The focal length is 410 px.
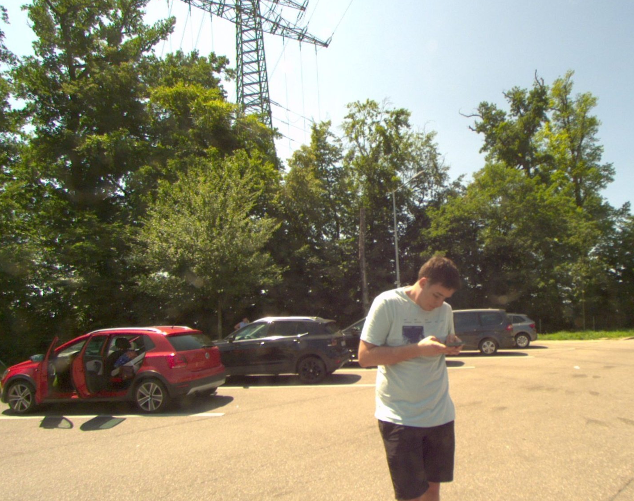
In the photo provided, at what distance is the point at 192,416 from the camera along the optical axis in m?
7.35

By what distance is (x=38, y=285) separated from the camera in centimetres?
2269

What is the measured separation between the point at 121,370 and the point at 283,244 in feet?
58.8

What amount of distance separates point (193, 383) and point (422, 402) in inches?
247

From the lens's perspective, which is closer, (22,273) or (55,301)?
(22,273)

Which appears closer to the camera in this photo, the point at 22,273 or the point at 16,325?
the point at 22,273

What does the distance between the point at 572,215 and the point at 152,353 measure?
29.6m

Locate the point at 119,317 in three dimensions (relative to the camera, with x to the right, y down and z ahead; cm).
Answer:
(-956, 352, 2251)

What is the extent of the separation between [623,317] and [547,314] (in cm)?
782

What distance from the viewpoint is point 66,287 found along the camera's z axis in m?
21.2

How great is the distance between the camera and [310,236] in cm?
2553

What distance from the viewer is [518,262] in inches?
1197

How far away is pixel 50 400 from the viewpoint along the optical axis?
754 cm

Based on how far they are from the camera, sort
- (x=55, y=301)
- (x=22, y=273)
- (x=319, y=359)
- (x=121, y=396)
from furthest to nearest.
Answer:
(x=55, y=301) > (x=22, y=273) > (x=319, y=359) > (x=121, y=396)

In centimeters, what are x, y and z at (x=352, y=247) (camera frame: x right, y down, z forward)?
(266, -21, 2816)

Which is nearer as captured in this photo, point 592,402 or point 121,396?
point 592,402

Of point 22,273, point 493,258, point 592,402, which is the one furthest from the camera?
point 493,258

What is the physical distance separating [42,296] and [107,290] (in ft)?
10.5

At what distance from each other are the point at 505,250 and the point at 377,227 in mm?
9458

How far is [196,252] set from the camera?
17363mm

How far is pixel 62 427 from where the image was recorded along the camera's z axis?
288 inches

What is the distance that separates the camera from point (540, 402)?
6388 mm

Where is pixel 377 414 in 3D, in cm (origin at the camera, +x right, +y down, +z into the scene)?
(32, 85, 201)
